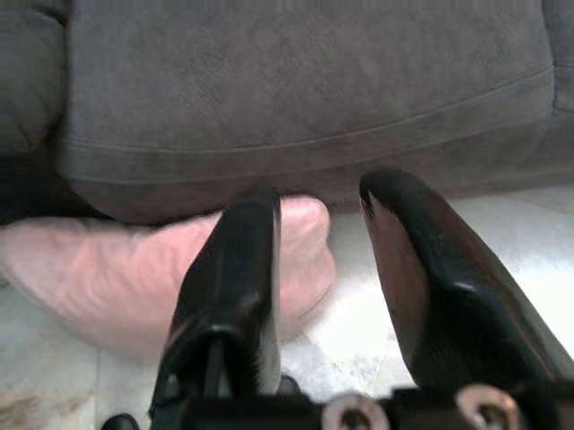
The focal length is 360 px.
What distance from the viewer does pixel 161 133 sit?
341 mm

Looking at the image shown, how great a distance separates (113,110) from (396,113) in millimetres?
267

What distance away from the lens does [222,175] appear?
0.362 m

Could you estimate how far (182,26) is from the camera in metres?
0.349

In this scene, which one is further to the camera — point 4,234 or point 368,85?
point 4,234

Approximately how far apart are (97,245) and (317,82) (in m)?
0.316

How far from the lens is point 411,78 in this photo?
0.333 meters

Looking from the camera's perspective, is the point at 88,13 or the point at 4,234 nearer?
the point at 88,13

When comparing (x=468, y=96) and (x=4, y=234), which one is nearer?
(x=468, y=96)

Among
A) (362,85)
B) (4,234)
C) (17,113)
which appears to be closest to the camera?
(17,113)

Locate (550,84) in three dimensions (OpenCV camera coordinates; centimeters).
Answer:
(25.3, -11.9, 34.2)

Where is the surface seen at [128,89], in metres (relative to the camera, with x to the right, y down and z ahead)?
(-0.149, -0.114, 0.341)

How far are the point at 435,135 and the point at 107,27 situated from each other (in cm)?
33.3

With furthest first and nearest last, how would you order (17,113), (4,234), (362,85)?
(4,234), (362,85), (17,113)

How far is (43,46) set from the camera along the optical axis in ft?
0.981

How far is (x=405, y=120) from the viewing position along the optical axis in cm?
34.2

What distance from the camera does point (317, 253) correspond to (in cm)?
41.4

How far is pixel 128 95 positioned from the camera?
34.1cm

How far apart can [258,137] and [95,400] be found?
607 mm

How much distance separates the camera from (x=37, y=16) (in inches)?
11.90

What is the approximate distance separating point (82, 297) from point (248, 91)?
0.308 m

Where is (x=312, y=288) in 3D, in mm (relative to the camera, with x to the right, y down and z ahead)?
(33, 97, 446)

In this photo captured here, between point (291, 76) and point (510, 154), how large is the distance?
24.1cm
